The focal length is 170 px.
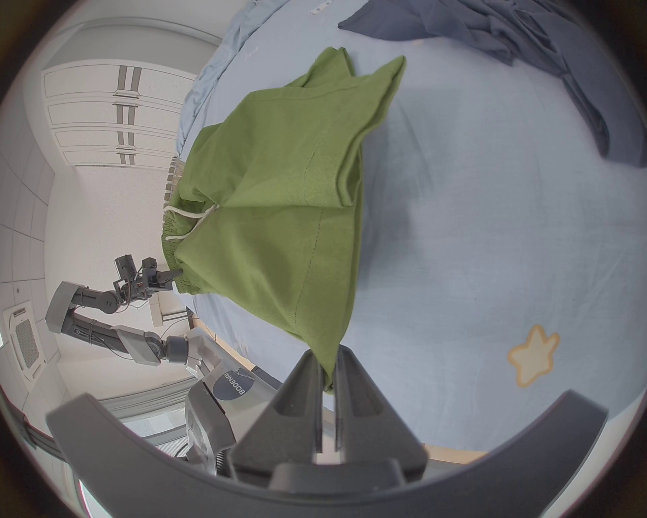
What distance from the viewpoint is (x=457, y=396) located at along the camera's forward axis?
7.6cm

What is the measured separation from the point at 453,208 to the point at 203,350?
57.1cm

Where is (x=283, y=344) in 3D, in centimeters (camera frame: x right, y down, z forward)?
(-4.4, 9.4, 18.1)

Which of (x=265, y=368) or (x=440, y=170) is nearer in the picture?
(x=440, y=170)

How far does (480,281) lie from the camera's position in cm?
7.2

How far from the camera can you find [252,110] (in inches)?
5.84

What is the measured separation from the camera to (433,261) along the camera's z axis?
89 millimetres

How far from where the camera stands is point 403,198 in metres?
0.097

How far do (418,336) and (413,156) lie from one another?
0.364ft

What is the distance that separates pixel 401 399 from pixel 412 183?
0.486 feet

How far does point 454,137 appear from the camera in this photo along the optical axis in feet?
0.239

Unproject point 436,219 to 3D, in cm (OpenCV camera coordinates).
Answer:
(6.4, -2.3, 8.6)

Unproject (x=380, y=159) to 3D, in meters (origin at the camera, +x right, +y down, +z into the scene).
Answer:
(0.038, -0.067, 0.104)

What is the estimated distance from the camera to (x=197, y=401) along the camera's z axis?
19.3 cm

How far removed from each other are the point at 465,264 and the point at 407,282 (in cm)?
3.5

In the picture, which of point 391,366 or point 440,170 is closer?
point 440,170

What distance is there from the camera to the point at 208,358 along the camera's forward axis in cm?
34.8

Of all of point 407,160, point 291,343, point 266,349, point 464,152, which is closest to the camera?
point 464,152

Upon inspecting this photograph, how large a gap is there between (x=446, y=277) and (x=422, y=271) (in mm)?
14

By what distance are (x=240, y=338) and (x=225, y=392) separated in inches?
3.72

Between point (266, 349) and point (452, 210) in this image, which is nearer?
point (452, 210)

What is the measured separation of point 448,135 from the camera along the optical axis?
0.075 metres

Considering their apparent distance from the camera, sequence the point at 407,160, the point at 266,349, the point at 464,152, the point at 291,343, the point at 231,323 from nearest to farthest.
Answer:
the point at 464,152, the point at 407,160, the point at 291,343, the point at 266,349, the point at 231,323
